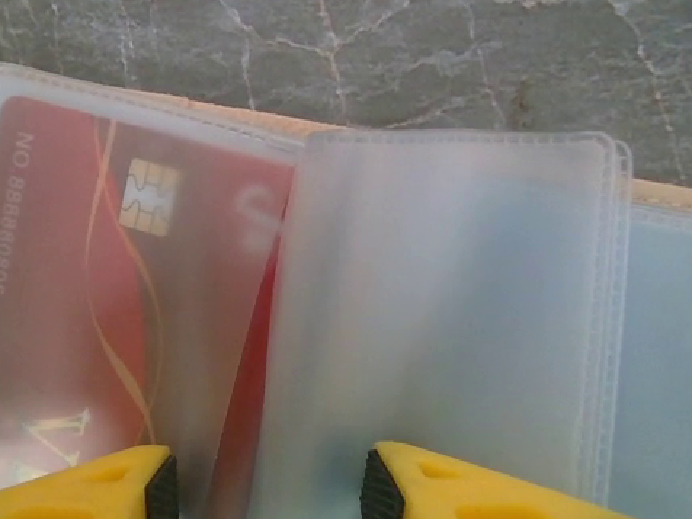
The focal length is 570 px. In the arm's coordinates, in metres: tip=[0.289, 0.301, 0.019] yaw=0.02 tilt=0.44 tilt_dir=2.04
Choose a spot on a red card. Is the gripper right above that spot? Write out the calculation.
Red card: pixel (77, 272)
Spot straight below the gripper: (274, 467)
Error right in the image: about -0.031 m
Error up in the image: about 0.032 m
Image right, in the arm's axes = (cos(yaw), sin(yaw)) = (cos(0.02), sin(0.02)) = (1.000, 0.020)
Image up, in the arm's axes = (-sin(yaw), cos(yaw)) = (-0.020, 1.000)
Move = error right * image right + error up * image up = -0.031 * (1.000, 0.020) + 0.032 * (-0.020, 1.000) = (-0.032, 0.031) m
Target = tip + move = (0.289, 0.301) + (-0.032, 0.031) = (0.257, 0.332) m
Distance to move = sqrt((-0.032)^2 + 0.031^2) = 0.045 m
Lined up (within 0.02 m)? 0.045 >= 0.02, so no
